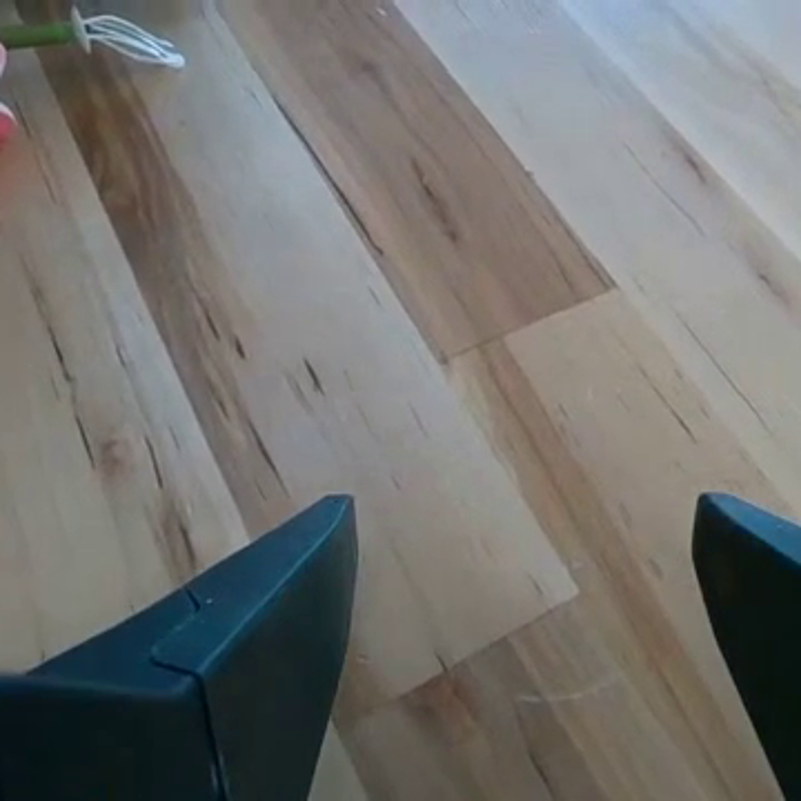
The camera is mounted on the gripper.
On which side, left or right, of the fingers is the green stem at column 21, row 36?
left

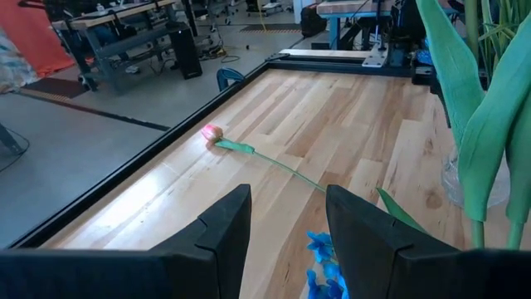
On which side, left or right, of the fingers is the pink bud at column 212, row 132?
left

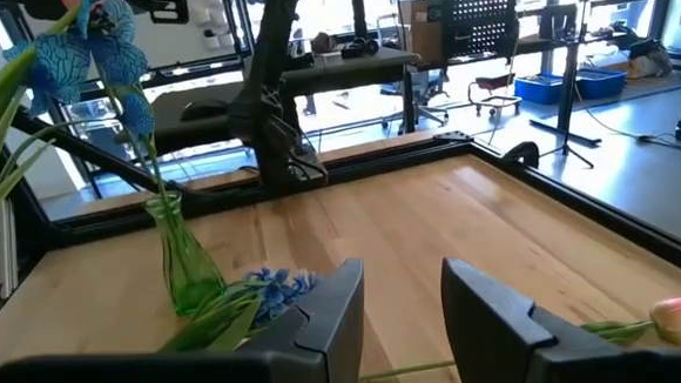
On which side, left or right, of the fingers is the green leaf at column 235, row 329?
left

